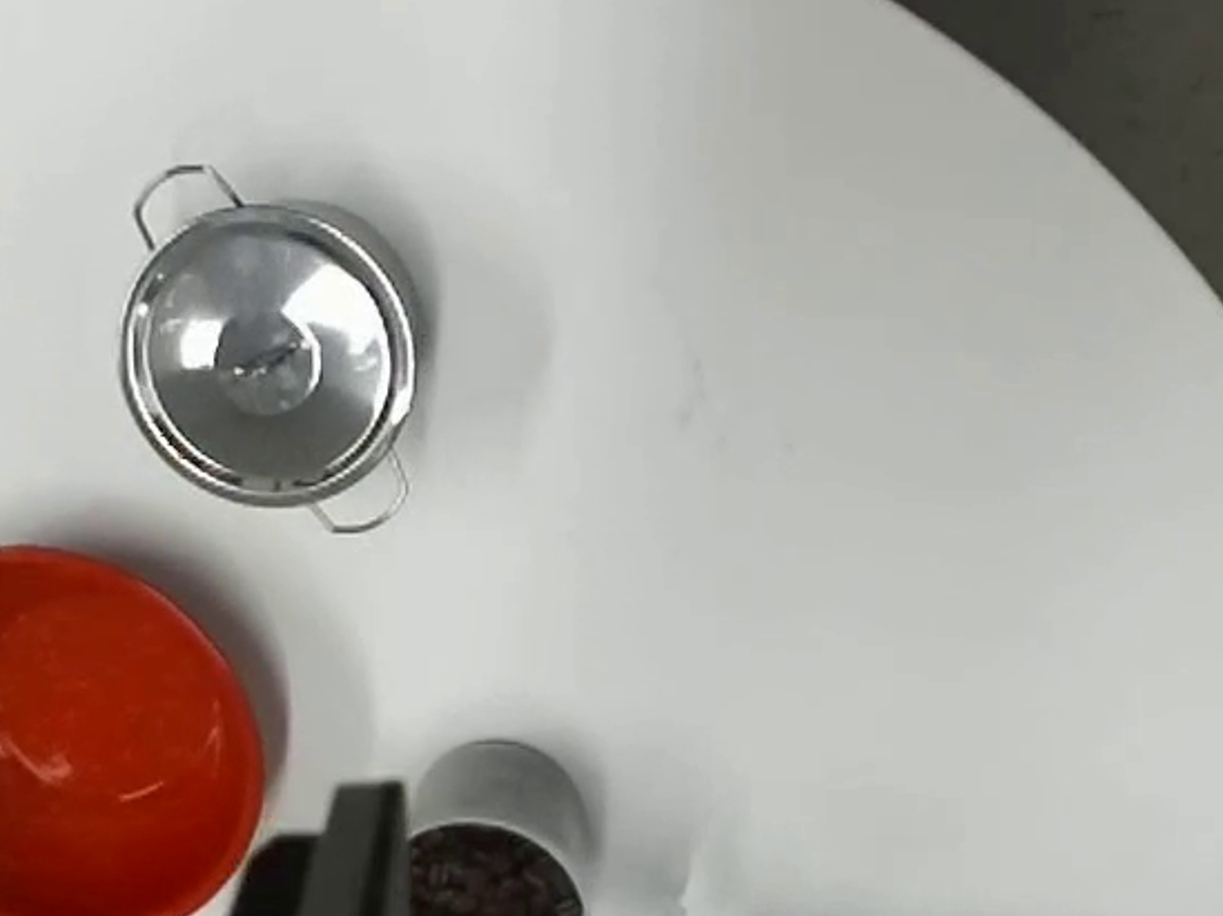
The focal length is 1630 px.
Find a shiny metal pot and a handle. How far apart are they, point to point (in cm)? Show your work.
Shiny metal pot: pixel (275, 306), depth ≈ 53.4 cm
Handle: pixel (174, 172), depth ≈ 58.7 cm
Offset in the image plane ≈ 7.4 cm
Depth offset = 58.7 - 53.4 = 5.3 cm
Distance = √(offset in the image plane² + depth offset²) = √(7.4² + 5.3²) = 9.1 cm
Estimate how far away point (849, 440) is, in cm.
60.1
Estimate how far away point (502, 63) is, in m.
0.565
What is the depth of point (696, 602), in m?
0.631
